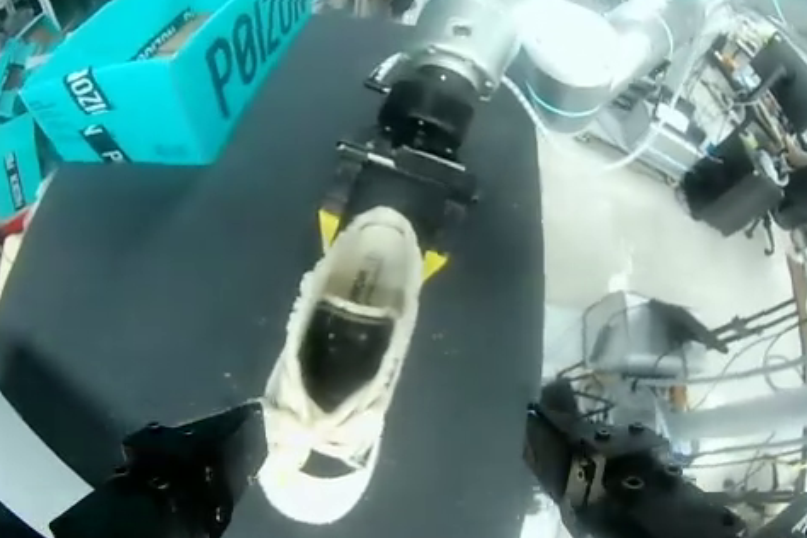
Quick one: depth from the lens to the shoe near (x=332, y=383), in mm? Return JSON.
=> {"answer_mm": 230}
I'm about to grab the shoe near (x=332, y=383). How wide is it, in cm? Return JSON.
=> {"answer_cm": 7.4}
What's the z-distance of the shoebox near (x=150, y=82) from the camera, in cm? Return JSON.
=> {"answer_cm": 23.5}
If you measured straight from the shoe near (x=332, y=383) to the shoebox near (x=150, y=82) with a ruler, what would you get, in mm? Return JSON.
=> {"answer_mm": 311}
